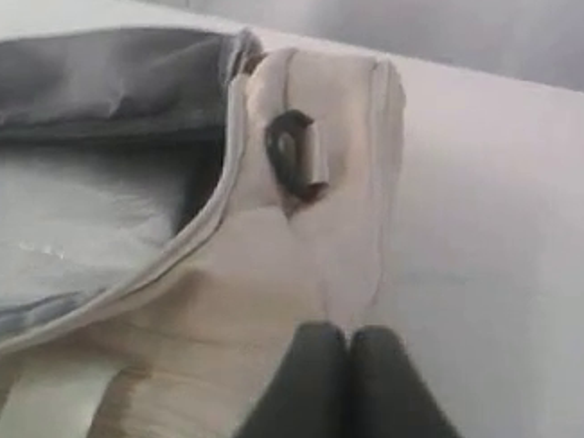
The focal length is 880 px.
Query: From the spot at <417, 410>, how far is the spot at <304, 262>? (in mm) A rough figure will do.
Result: 256 mm
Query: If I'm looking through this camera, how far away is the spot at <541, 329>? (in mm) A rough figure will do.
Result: 538 mm
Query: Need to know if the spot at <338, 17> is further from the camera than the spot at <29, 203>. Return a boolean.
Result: true
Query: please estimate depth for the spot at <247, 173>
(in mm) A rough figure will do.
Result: 378 mm
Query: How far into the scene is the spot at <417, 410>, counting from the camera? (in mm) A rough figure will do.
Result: 94 mm
